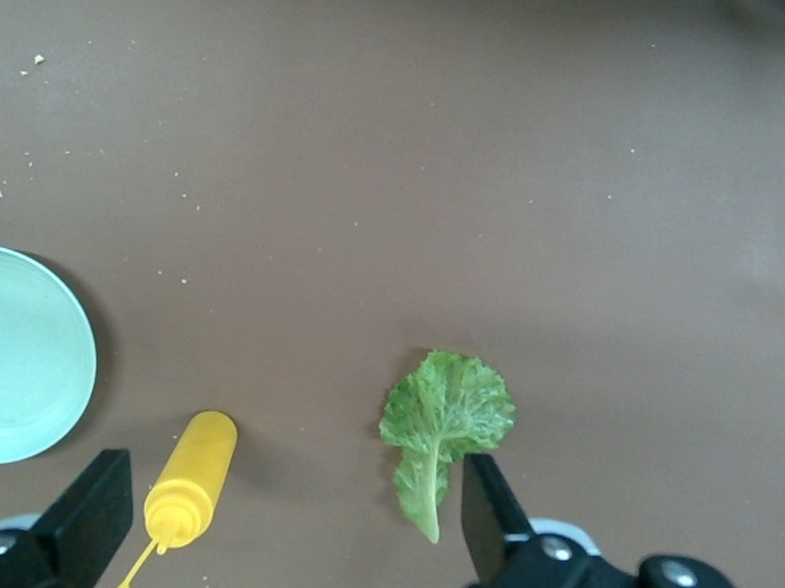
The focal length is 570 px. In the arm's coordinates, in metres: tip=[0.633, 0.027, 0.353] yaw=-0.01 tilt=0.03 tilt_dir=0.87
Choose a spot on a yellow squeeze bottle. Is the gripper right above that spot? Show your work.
Yellow squeeze bottle: at (181, 499)
Going straight down, the gripper lands at: (316, 290)
Gap right in the image ~ -0.092 m
Gap up in the image ~ -0.123 m
Image right, in the arm's axes = (cos(yaw), sin(yaw)) = (cos(-0.01), sin(-0.01)) = (1.000, -0.010)
Image up, in the arm's axes = (-sin(yaw), cos(yaw)) = (0.010, 1.000)
Move = gap right * image right + gap up * image up = -0.092 * (1.000, -0.010) + (-0.123) * (0.010, 1.000) = (-0.093, -0.122) m
New position = tip + move = (0.633, 0.027) + (-0.093, -0.122) = (0.540, -0.095) m
Length of the move = sqrt((-0.093)**2 + (-0.122)**2) = 0.153 m
Lined up (within 0.02 m)? 0.153 >= 0.02, so no
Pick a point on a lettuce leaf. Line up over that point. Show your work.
Lettuce leaf: at (450, 410)
Going straight down, the gripper lands at: (316, 290)
Gap right in the image ~ 0.121 m
Gap up in the image ~ -0.110 m
Image right, in the arm's axes = (cos(yaw), sin(yaw)) = (cos(-0.01), sin(-0.01)) = (1.000, -0.010)
Image up, in the arm's axes = (-sin(yaw), cos(yaw)) = (0.010, 1.000)
Move = gap right * image right + gap up * image up = 0.121 * (1.000, -0.010) + (-0.110) * (0.010, 1.000) = (0.120, -0.111) m
New position = tip + move = (0.633, 0.027) + (0.120, -0.111) = (0.753, -0.084) m
Length of the move = sqrt(0.120**2 + (-0.111)**2) = 0.163 m
Lined up already (within 0.02 m)? 0.163 >= 0.02, so no
